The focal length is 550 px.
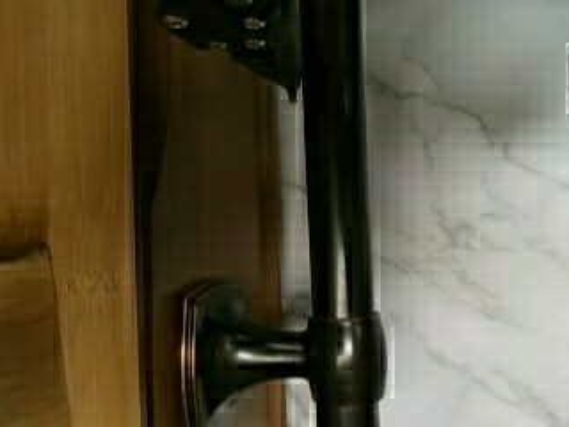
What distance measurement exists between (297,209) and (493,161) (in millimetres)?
97

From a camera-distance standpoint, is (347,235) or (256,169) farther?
(256,169)

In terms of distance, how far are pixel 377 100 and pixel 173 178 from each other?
0.404 ft

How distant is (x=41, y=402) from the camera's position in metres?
0.153

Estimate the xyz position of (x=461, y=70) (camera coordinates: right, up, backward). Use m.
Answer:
(0.082, 0.067, -0.250)

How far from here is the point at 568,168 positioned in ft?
0.770

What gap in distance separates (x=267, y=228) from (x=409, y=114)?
0.087 meters

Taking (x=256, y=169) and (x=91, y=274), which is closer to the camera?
(x=91, y=274)

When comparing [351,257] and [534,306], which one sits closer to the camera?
[351,257]

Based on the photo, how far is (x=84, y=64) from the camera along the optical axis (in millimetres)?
160

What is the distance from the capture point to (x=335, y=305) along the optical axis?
0.183 meters

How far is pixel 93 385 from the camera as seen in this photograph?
158mm

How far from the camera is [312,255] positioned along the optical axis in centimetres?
18.9

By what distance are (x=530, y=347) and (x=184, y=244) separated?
0.161m

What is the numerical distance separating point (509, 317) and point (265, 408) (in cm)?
11.7

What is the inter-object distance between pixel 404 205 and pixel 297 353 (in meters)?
0.103

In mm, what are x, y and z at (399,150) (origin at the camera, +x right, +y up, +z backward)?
(55, 30, -259)

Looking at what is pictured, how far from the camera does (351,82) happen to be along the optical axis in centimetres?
18.4

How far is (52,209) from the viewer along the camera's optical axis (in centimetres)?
16.3

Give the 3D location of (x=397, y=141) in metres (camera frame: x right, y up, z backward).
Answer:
(0.054, 0.034, -0.259)

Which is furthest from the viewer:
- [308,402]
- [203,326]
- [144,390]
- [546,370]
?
[308,402]

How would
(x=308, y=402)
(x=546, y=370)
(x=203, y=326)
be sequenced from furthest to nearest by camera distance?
(x=308, y=402) > (x=546, y=370) > (x=203, y=326)

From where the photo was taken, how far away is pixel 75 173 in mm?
161
